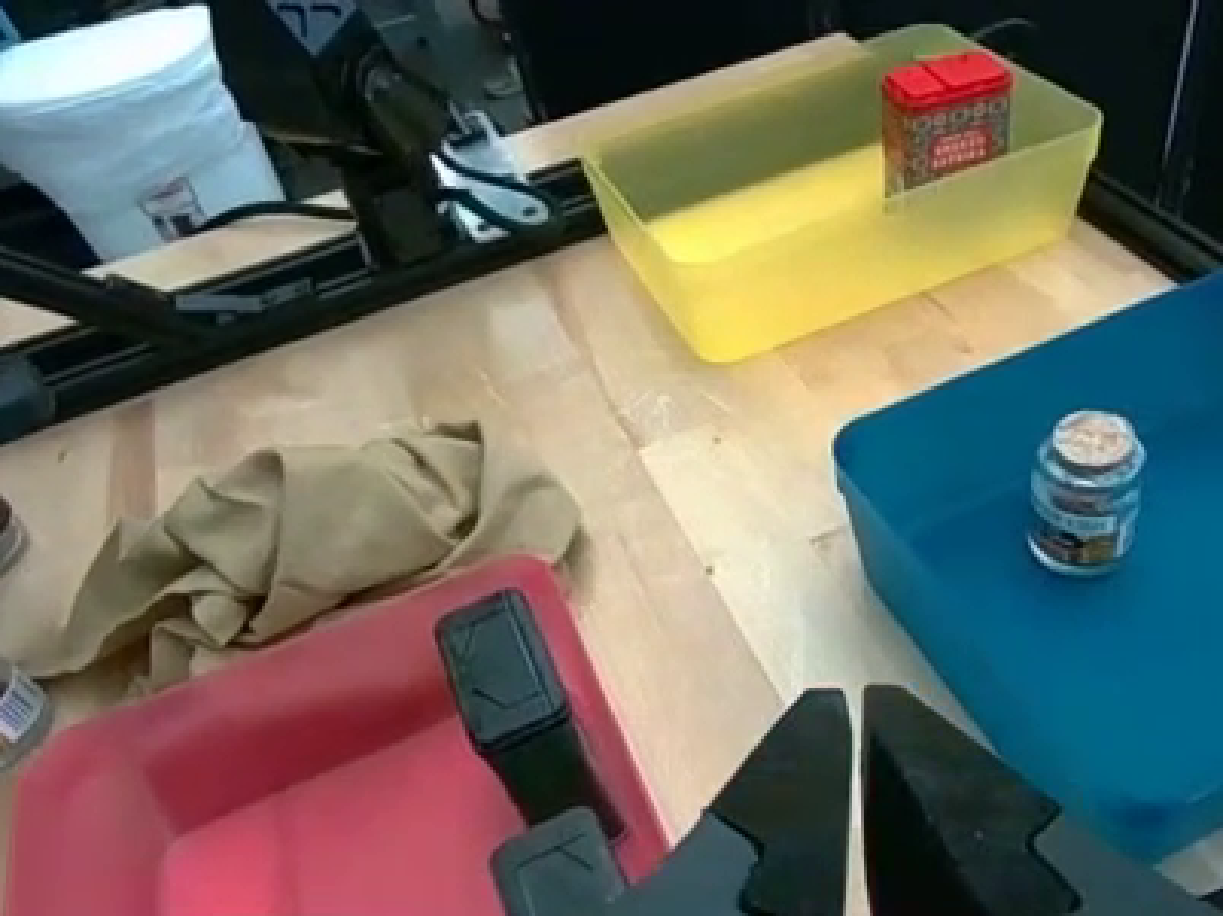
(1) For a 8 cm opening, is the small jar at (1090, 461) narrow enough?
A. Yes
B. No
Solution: A
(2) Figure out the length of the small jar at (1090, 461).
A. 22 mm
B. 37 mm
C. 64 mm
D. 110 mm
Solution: C
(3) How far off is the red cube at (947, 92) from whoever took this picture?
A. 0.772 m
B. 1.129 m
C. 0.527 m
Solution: C
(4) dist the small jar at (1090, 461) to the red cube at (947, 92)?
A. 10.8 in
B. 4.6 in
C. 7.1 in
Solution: A
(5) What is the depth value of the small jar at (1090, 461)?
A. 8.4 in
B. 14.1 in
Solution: B
